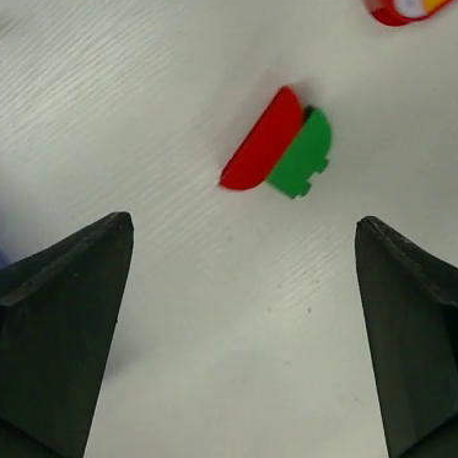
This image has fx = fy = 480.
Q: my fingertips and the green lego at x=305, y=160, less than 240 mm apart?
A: yes
